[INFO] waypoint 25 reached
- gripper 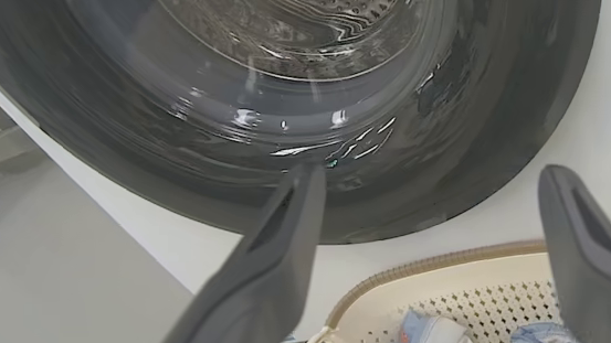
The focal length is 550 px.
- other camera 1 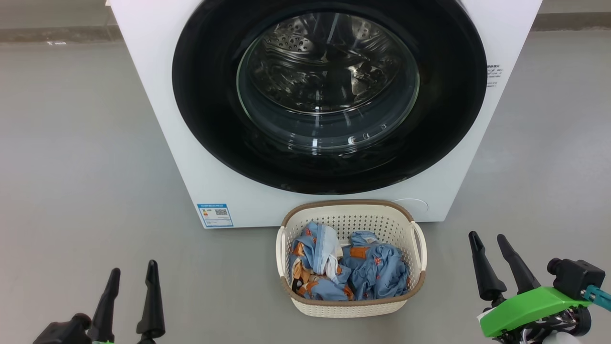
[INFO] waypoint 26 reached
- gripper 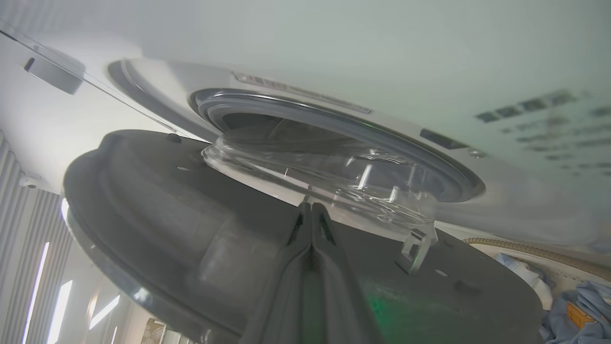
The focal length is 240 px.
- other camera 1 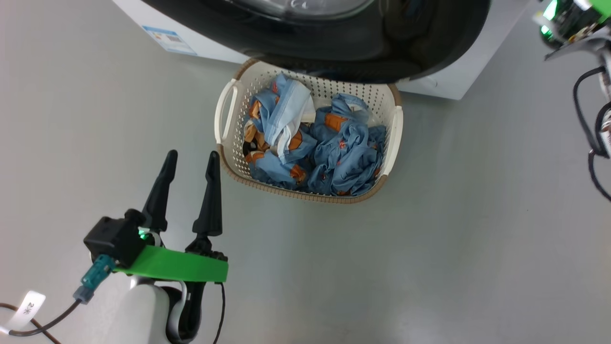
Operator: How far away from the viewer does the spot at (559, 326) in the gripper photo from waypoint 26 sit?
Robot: Roughly 31 cm
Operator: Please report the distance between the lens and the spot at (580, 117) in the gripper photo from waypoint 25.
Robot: Roughly 40 cm
